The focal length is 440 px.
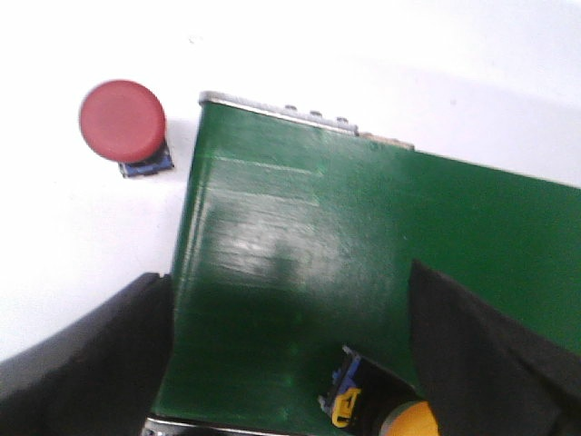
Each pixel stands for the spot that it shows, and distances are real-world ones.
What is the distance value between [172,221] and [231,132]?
8.9cm

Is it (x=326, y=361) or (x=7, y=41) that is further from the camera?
(x=7, y=41)

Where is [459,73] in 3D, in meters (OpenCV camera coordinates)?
(0.121, -0.090, 0.322)

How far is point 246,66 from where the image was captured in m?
0.30

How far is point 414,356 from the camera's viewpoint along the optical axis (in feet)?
0.38

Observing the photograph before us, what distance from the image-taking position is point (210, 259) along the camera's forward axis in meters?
0.22

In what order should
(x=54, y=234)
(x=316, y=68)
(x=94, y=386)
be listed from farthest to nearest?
(x=316, y=68) > (x=54, y=234) > (x=94, y=386)

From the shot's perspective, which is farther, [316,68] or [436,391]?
[316,68]

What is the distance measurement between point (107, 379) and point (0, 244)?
0.755ft

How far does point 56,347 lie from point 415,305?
0.280ft

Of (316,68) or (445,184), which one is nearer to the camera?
(445,184)

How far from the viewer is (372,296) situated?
23.1 cm

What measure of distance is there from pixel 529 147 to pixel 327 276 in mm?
200

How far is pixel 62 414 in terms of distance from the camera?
68mm

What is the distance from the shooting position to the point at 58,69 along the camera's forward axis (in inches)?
10.90

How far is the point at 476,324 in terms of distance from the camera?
0.09 m

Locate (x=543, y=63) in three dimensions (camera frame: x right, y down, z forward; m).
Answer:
(0.188, -0.100, 0.334)

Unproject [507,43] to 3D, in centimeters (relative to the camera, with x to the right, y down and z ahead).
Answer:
(15.9, -11.4, 33.0)

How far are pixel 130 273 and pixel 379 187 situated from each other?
16.1 centimetres

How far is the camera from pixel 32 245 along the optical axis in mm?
268

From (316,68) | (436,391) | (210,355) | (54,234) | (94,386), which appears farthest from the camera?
(316,68)

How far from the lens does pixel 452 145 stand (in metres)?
0.32

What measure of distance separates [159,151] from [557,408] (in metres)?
0.22
